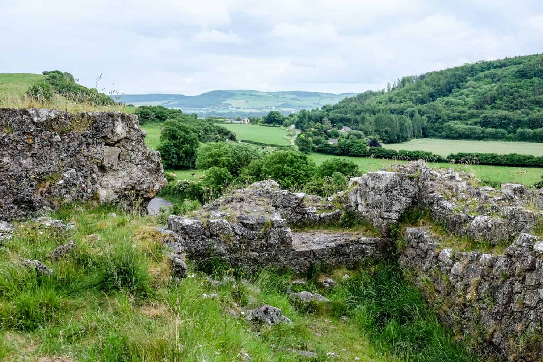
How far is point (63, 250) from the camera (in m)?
5.547
